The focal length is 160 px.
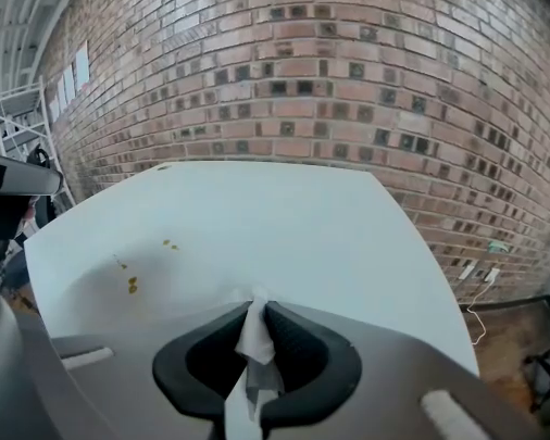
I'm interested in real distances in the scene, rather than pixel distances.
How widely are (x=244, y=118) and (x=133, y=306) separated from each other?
0.55 m

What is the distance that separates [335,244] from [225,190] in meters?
0.23

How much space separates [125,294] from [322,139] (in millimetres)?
553

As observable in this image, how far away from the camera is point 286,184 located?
34.9cm

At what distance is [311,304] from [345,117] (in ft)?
1.63

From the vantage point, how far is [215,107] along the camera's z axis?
1.534ft

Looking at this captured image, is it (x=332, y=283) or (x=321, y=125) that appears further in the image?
(x=321, y=125)

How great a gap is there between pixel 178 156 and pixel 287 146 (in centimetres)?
45.8

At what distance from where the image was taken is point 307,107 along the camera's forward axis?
421 millimetres

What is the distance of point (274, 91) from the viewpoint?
41.5 cm

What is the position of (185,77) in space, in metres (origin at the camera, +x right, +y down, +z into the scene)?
(-0.306, -0.510, 0.419)

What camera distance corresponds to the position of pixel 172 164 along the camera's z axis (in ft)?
1.82

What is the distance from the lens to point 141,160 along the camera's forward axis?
0.64m

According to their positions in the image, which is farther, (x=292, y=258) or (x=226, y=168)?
(x=226, y=168)

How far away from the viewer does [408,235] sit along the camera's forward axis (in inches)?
8.04

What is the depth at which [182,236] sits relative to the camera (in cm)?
19.4

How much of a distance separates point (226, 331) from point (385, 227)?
0.24 m

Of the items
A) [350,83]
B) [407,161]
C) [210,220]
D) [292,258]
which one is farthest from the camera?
[407,161]

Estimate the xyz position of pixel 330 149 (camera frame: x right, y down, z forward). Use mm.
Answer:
(174, -216, 471)

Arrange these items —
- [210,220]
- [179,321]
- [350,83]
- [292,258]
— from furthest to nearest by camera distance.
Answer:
1. [350,83]
2. [210,220]
3. [292,258]
4. [179,321]

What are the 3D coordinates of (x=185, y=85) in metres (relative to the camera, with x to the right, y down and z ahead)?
(-0.310, -0.487, 0.435)

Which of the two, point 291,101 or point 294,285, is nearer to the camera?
point 294,285

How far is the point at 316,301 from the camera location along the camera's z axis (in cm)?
12.8
